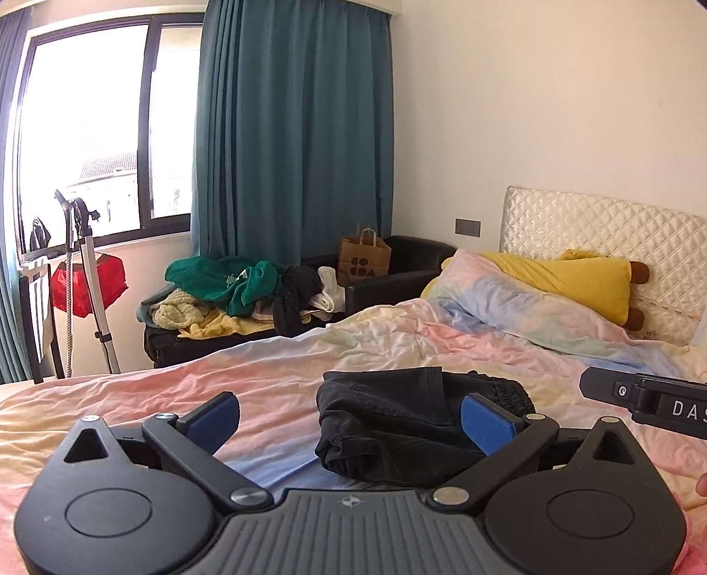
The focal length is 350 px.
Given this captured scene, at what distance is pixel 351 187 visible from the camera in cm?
222.1

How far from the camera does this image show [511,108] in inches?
55.23

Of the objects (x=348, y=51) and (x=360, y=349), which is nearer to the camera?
(x=360, y=349)

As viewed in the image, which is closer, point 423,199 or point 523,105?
point 523,105

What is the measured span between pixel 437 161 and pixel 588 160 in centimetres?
98.0

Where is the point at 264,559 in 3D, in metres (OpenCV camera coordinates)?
(-0.014, 0.042, 0.041)

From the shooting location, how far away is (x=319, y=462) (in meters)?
0.470

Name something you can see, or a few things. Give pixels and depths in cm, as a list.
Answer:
- pastel duvet [256,383]: 67.4 cm
- trousers [407,421]: 48.2 cm

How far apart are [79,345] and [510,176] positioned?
241.6 centimetres

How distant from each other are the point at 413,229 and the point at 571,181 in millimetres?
1171

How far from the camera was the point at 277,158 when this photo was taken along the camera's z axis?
1907 millimetres

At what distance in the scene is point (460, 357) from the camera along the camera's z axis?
806 millimetres

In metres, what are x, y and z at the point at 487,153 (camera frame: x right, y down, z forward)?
(0.691, -0.704, 1.609)

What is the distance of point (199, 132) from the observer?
1.617m

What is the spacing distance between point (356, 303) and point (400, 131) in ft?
4.578

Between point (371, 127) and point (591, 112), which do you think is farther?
point (371, 127)

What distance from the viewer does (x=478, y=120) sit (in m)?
1.601

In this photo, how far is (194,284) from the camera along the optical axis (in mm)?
1599
